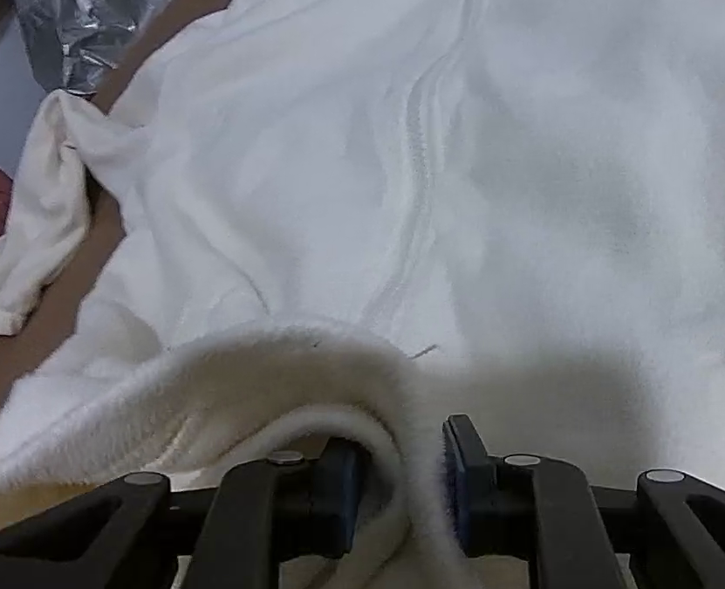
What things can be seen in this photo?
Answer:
A white garment, a black two-jawed gripper, a brown surface, some shiny silvery material and a bit of something red.
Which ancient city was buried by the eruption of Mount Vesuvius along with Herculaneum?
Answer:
Pompeii was buried along with Herculaneum in AD 79.
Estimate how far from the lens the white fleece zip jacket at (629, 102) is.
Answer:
~20.0 cm
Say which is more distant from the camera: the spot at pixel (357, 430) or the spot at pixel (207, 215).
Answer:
the spot at pixel (207, 215)
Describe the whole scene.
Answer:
A soft white garment is spread over a brown surface and fills most of the view. Two black gripper jaws at the bottom have a fold of the fabric between them. Some shiny, crinkled silvery material is in the top left corner, and a bit of something red shows at the left edge.
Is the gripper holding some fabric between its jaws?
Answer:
Yes, it is.
